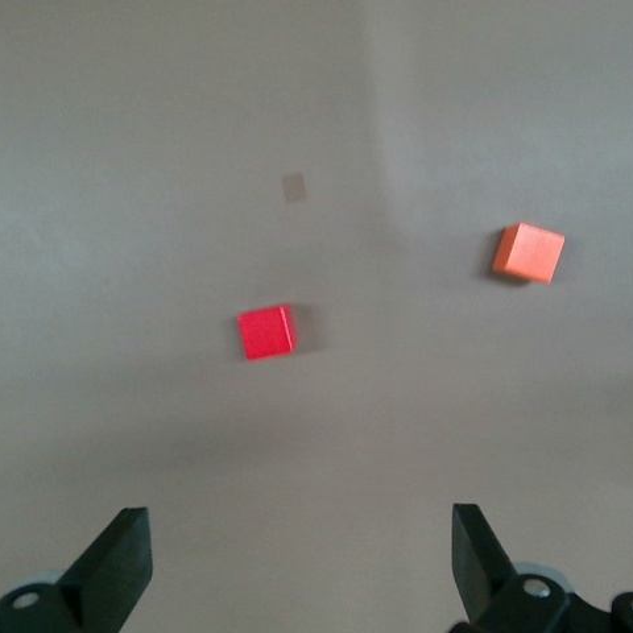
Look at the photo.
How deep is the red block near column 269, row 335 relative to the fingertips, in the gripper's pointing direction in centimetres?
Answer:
about 37.2 cm
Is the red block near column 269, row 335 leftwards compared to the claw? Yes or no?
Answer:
yes
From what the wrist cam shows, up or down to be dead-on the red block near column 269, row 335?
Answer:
up
